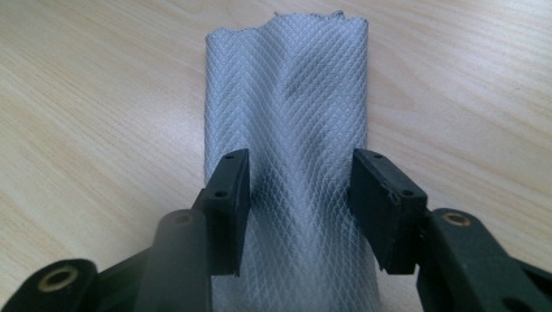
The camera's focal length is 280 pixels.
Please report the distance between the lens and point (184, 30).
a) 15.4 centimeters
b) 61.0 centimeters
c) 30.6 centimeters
a

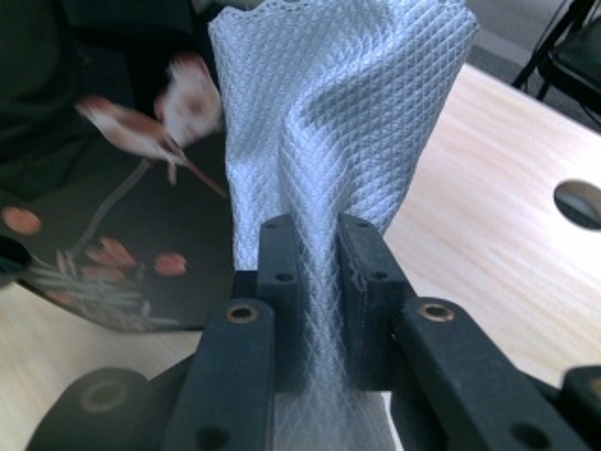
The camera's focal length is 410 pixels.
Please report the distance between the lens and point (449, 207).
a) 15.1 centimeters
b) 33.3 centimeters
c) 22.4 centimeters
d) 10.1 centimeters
b

